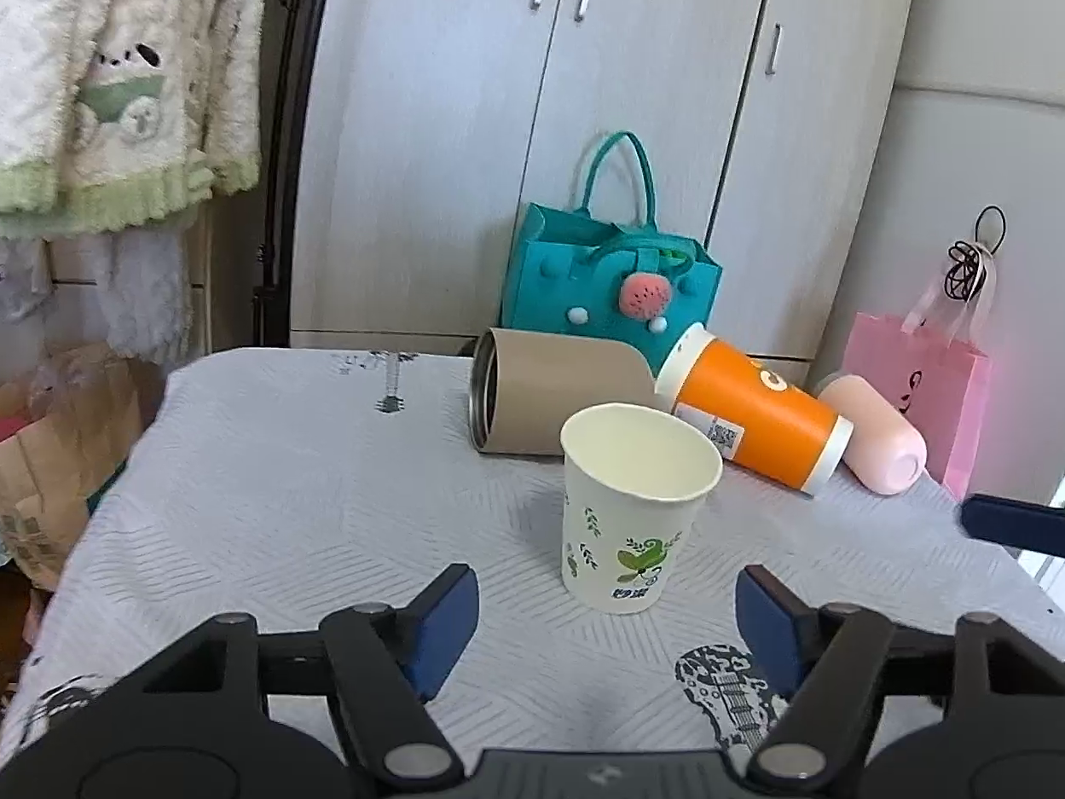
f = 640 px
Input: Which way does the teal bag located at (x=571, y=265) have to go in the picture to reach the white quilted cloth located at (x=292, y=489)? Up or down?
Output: down
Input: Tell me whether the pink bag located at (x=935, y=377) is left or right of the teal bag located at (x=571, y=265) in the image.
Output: right
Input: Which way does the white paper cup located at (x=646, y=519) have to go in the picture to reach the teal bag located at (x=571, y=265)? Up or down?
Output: up
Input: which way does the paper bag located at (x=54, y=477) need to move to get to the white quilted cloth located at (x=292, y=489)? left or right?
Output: right
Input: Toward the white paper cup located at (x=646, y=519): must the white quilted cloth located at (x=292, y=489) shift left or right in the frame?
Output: right
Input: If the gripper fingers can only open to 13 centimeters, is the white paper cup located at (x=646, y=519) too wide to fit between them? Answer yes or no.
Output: no
